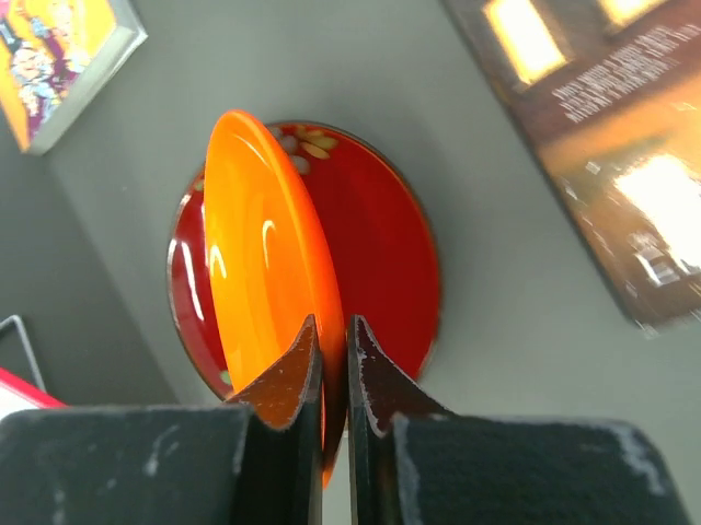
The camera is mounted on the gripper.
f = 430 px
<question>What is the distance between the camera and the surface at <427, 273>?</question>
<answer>7.2 inches</answer>
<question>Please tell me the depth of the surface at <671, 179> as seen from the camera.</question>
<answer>5.8 inches</answer>
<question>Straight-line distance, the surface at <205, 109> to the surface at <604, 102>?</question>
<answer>7.9 inches</answer>
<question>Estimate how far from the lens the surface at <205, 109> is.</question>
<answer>9.7 inches</answer>
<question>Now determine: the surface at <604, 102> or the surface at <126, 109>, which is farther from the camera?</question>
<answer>the surface at <126, 109></answer>
